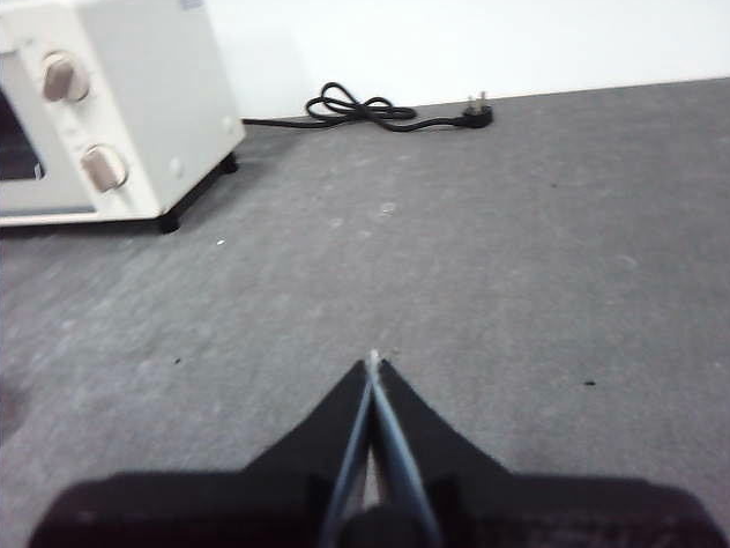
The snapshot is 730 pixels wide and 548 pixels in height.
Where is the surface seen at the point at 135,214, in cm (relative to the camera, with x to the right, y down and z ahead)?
(-20.4, -5.3, 46.8)

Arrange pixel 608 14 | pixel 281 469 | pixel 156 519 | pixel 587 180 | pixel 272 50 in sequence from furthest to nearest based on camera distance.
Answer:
1. pixel 272 50
2. pixel 608 14
3. pixel 587 180
4. pixel 281 469
5. pixel 156 519

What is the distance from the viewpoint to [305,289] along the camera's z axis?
38.8 cm

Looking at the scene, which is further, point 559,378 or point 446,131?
point 446,131

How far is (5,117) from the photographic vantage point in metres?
0.438

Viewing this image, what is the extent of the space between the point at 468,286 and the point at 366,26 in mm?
469

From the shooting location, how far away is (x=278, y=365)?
1.055 ft

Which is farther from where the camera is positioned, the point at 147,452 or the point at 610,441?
the point at 147,452

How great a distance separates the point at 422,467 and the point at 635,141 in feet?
1.760

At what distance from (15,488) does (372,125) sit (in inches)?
21.80

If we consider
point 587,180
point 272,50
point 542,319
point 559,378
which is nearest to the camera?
point 559,378

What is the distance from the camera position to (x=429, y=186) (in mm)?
508

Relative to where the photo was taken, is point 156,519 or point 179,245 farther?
point 179,245

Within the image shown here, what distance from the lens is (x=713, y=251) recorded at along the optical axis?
1.152ft

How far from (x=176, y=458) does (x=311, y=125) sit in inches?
20.54

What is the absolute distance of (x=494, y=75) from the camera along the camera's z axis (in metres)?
0.693

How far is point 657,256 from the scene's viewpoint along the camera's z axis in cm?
35.7

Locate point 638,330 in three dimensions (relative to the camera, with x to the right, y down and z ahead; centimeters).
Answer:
(15.8, 3.3, 30.1)

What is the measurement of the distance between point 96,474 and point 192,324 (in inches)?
4.76

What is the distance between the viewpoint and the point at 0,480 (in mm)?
278

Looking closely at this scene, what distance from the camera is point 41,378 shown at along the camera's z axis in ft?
1.130

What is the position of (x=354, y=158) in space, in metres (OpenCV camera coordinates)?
(-0.013, -0.132, 0.598)

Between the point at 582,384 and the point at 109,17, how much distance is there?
1.404ft
